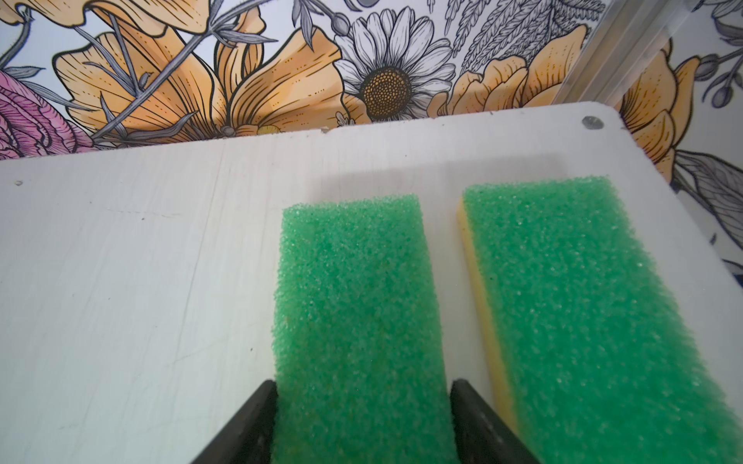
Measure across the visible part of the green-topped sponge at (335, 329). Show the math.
True size ≈ 6.5 cm
Opposite edges: (273, 329), (441, 329)
Size in the image = 441 − 273 = 168 px
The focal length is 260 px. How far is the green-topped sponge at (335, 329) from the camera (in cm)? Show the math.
Depth = focal length × true size / size in the image = 260 × 6.5 / 168 = 10.1 cm
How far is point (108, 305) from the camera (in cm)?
13.5
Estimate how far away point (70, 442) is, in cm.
11.0
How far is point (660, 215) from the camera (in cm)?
13.7
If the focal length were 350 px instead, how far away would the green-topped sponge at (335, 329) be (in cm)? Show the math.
Depth = focal length × true size / size in the image = 350 × 6.5 / 168 = 13.5 cm
